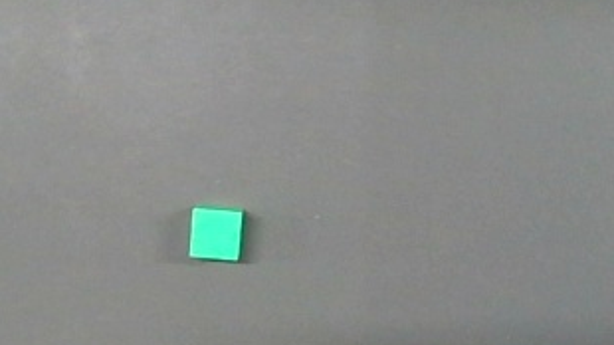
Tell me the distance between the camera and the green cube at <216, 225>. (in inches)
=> 21.7 inches
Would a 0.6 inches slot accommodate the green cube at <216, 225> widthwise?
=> nope
